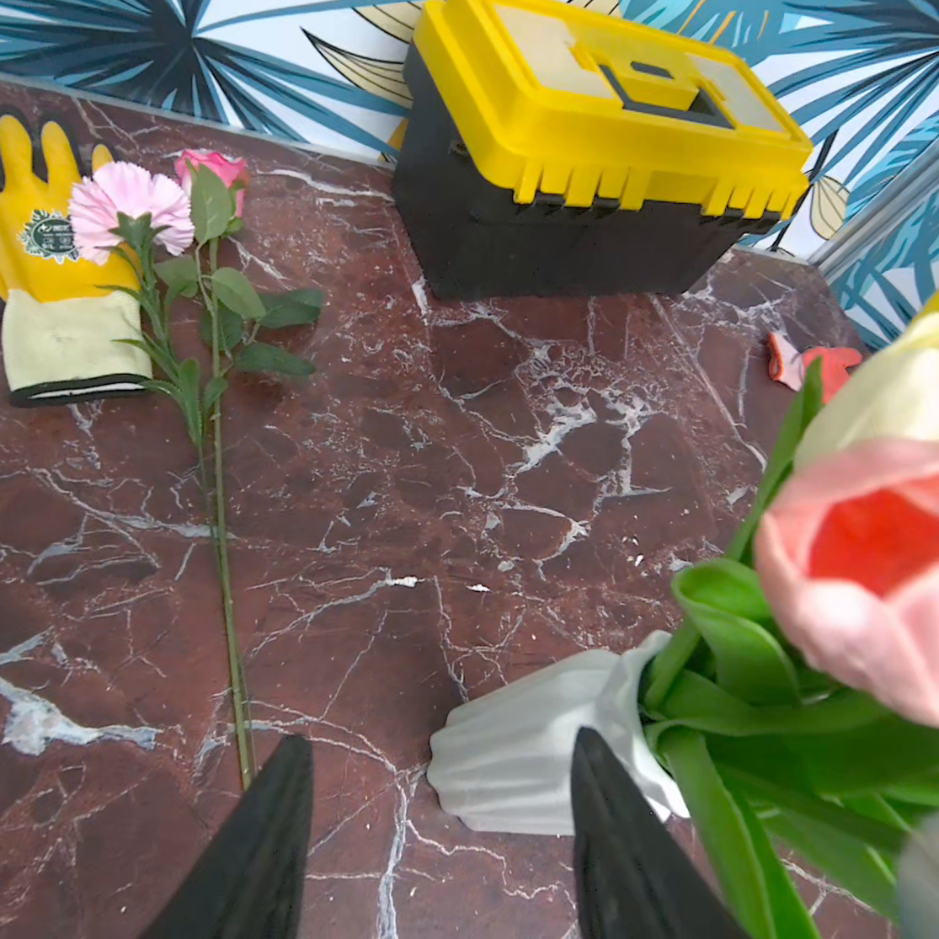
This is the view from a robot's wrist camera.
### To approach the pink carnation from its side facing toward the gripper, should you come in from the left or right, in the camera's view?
Right

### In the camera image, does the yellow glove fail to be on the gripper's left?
No

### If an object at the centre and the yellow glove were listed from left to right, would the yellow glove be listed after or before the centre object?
Before

